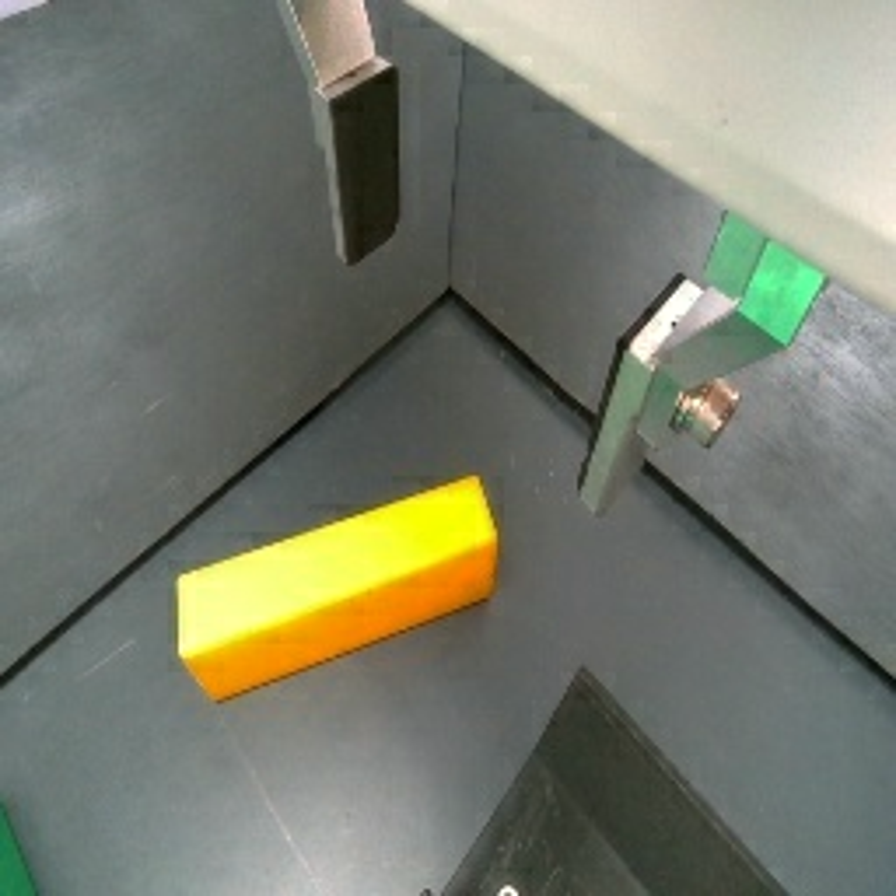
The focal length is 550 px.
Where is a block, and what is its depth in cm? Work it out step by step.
Pixel: (257, 617)
Edge pixels: (181, 645), (494, 534)
Apparent size = √((494 - 181)² + (645 - 534)²) = 332 px
Physical size ≈ 14.8 cm
Distance from the camera = focal length × physical size / apparent size = 550 × 14.8 / 332 = 24.5 cm
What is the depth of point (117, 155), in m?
0.29
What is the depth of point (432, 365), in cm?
38.6
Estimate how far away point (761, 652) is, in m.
0.29
